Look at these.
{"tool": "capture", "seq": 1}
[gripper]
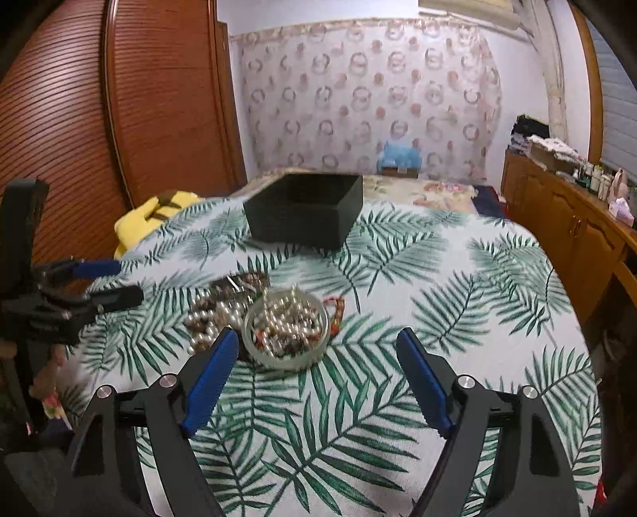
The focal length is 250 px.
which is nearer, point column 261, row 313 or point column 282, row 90 Point column 261, row 313.
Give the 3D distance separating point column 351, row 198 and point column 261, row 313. ~18.3 cm.
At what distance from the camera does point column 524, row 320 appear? ~17.0 cm.
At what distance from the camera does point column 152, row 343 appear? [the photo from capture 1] ~19.5 cm.
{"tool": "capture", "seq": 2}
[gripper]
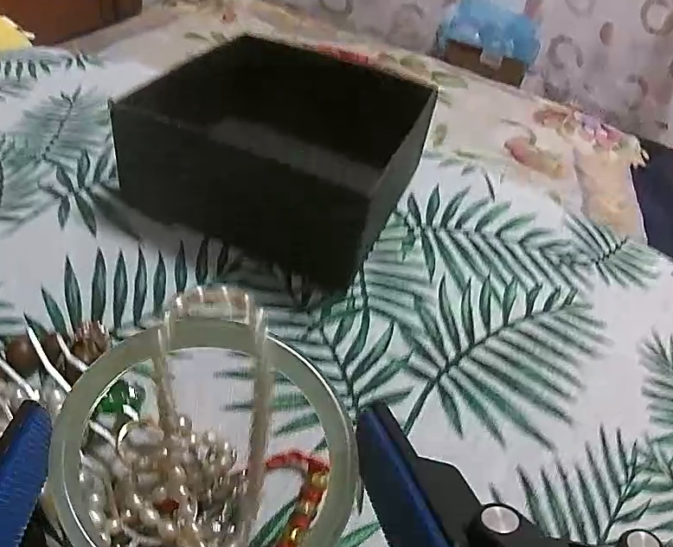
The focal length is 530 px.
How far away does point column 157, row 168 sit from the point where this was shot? ~23.2 cm.
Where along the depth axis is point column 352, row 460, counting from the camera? ~11.5 cm.
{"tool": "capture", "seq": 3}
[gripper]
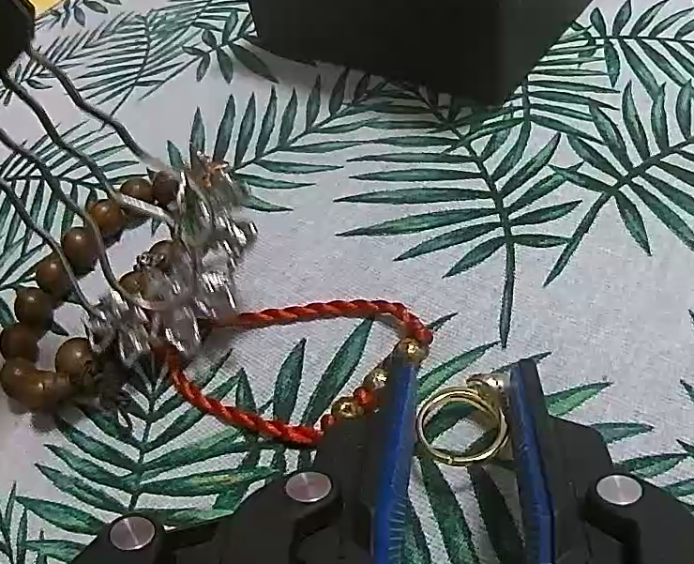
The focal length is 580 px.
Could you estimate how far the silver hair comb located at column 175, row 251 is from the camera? ~15.4 cm.
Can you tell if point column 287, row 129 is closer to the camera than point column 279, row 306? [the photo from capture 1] Nope.
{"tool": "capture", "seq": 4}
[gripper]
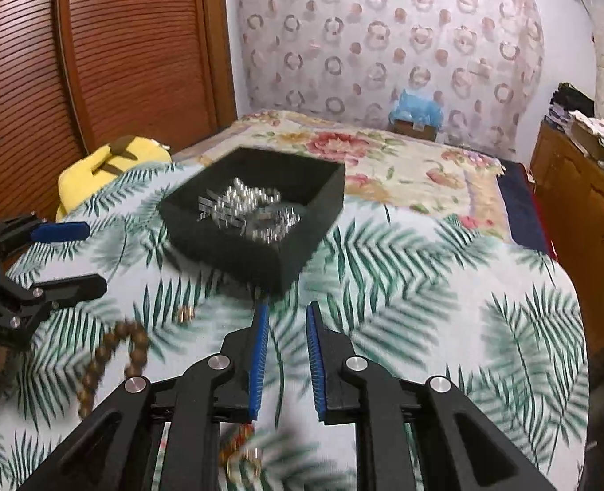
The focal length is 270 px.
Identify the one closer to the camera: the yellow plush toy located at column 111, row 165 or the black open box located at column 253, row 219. The black open box.
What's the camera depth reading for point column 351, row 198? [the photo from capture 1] ~29.6 cm.
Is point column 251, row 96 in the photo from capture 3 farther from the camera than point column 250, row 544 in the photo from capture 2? Yep.
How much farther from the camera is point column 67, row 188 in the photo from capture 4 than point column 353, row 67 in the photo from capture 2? 17.2 cm.
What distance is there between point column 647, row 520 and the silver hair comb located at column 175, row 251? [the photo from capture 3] ~13.0 cm.
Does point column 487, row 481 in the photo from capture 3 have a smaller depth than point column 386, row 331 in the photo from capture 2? Yep.
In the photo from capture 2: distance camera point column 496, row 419 ~20.4 cm.
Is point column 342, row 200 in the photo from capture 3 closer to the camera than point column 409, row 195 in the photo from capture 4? Yep.
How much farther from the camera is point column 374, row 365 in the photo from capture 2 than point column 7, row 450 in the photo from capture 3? 6.0 cm.
